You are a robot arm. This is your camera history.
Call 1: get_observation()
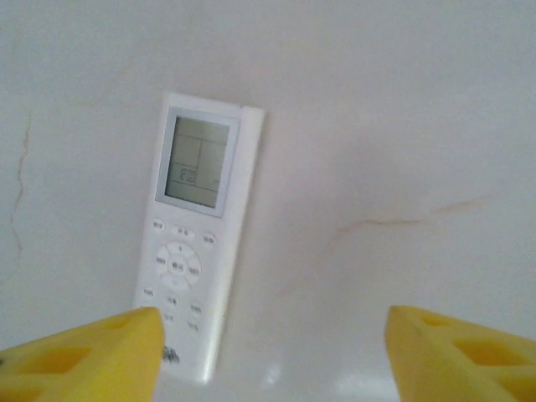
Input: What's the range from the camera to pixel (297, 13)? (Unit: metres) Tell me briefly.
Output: Somewhere near 0.161 metres.
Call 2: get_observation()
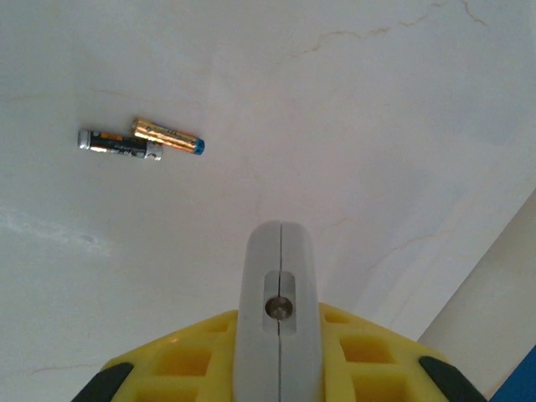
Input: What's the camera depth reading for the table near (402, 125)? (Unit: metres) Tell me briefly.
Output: Around 0.305 metres.
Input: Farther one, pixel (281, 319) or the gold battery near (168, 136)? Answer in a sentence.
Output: The gold battery near (168, 136) is further away.
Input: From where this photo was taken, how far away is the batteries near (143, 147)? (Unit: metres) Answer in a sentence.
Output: The batteries near (143, 147) sit about 0.181 metres away.
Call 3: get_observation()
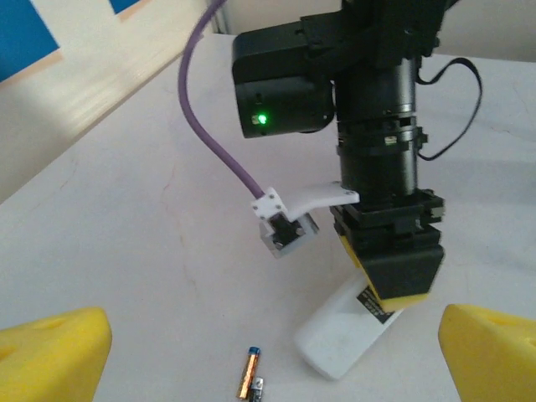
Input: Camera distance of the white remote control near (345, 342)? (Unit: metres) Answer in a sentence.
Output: It's roughly 0.270 metres from the lens.
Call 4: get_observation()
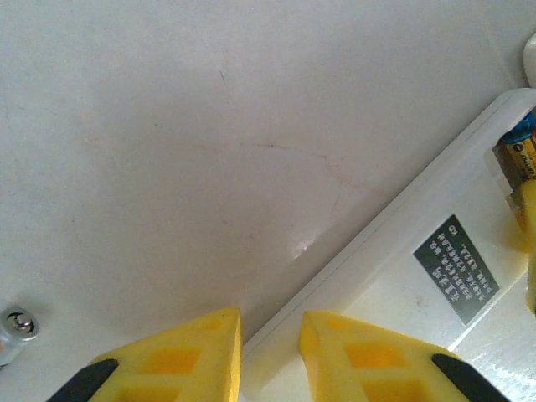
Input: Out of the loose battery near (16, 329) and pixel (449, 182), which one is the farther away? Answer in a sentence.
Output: Pixel (449, 182) is further away.
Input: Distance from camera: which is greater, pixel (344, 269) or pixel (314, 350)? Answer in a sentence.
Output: The more distant is pixel (344, 269).
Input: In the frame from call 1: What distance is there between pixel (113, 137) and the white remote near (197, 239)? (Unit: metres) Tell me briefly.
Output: Straight line: 0.083 metres.
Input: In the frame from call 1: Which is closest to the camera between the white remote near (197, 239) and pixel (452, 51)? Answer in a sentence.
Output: Pixel (452, 51) is closer to the camera.
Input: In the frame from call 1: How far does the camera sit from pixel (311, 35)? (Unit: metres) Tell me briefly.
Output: 0.160 metres.
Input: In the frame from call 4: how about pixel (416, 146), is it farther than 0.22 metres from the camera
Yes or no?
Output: no
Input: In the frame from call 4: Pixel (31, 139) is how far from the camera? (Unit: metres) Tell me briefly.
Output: 0.075 metres.
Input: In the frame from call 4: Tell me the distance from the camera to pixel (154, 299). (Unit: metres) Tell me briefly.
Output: 0.093 metres from the camera.
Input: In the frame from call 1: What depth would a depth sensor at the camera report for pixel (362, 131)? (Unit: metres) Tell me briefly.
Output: Roughly 0.160 metres.
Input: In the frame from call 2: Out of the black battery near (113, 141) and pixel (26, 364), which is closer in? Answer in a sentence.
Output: The black battery near (113, 141) is closer to the camera.
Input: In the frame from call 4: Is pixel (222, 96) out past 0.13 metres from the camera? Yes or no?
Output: no
